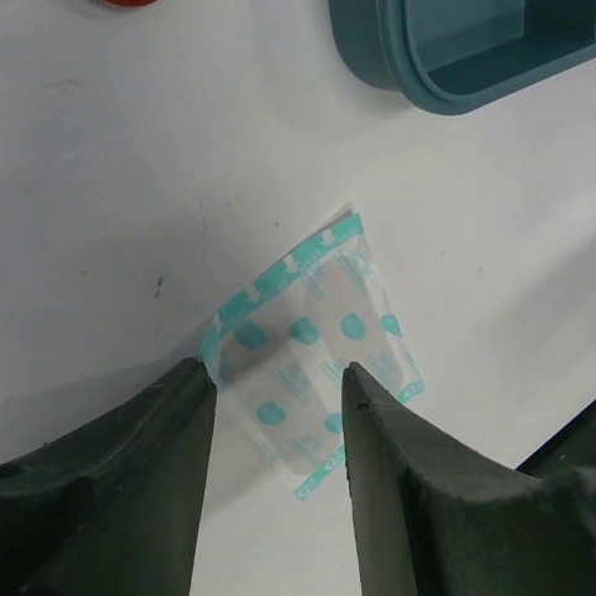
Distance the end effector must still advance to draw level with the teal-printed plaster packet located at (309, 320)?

Around 0.9 inches.

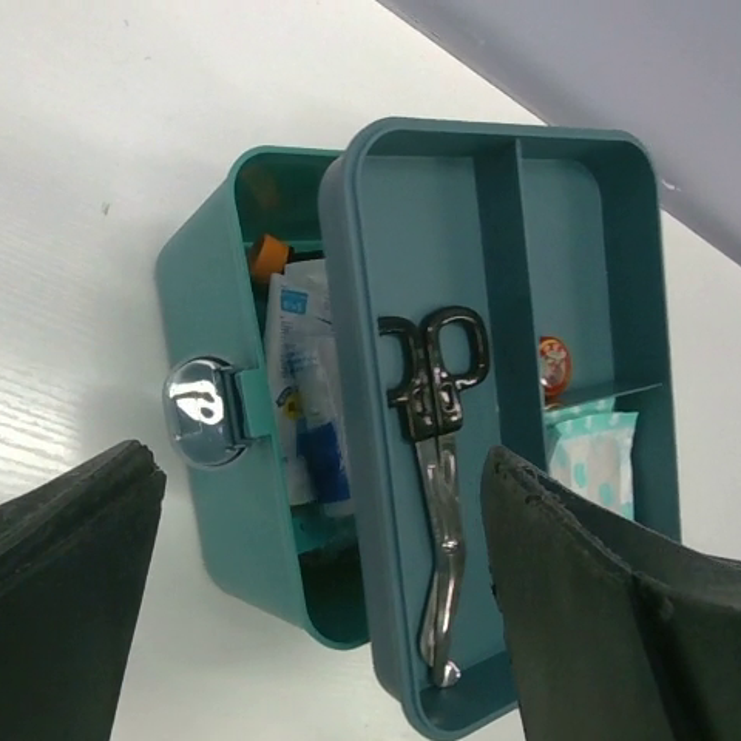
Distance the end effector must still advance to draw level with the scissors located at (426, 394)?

Around 2.9 inches.

